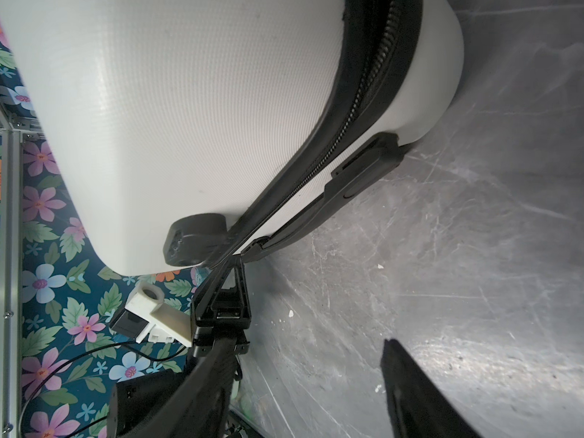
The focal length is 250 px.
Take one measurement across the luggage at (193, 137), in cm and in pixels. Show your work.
Physical size: about 20.3 cm
Edges: (46, 137), (421, 137)
Size in pixels = 421 - 46 = 375 px
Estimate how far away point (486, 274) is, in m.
0.17
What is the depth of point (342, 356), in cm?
27.6
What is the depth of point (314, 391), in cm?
32.0
